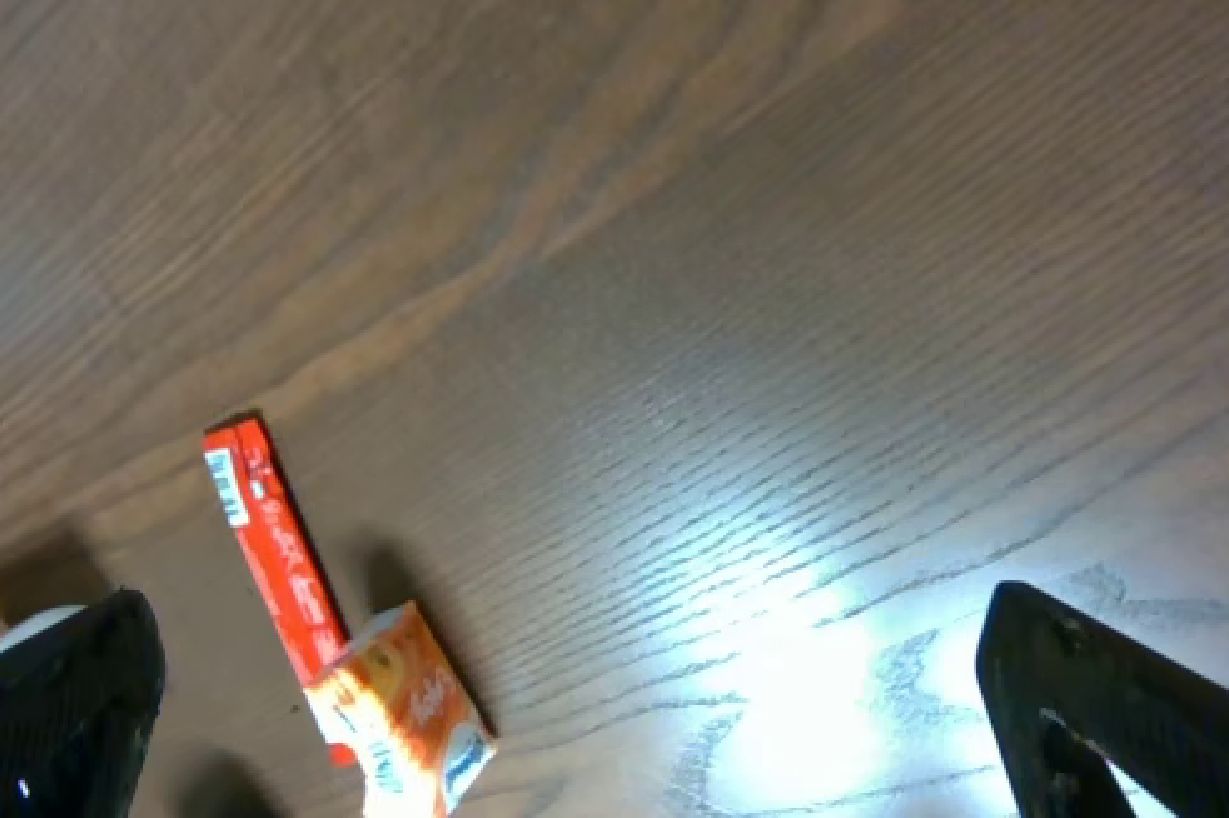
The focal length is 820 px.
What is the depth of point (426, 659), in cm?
32.3
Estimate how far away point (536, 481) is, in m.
0.308
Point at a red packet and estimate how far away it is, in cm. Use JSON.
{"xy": [259, 504], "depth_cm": 33.7}
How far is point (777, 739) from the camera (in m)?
0.304
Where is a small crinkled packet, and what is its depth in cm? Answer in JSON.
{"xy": [394, 706], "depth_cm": 29.6}
